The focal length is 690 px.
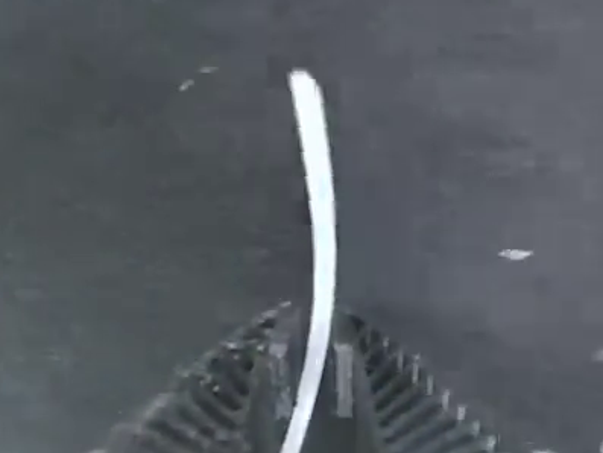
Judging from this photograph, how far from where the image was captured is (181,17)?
0.118 m

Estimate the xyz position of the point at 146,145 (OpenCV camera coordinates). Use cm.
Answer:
(-2.7, -1.4, 12.5)

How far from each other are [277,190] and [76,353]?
5.1cm

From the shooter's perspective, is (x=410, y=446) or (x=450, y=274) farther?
(x=450, y=274)

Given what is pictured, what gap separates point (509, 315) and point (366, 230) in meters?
0.031

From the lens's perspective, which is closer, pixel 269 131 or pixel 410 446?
pixel 410 446

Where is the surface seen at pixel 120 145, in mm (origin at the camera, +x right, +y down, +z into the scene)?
(-32, -14, 125)

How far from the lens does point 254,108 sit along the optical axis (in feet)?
0.396

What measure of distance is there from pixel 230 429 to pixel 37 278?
0.054 meters

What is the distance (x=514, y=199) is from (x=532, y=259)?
1.2 cm

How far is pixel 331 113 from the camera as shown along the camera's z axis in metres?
0.119

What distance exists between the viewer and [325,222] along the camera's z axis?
0.125 m

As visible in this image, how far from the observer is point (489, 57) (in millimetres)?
114

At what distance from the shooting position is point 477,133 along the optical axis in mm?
117

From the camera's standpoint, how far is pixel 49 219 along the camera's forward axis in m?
0.130

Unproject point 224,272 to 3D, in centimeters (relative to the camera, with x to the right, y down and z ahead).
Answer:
(-1.4, 0.9, 12.9)

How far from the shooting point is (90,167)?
0.127 meters

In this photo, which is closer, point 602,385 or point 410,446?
point 410,446

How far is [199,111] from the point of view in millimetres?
122

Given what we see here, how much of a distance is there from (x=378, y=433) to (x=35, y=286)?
0.073 metres
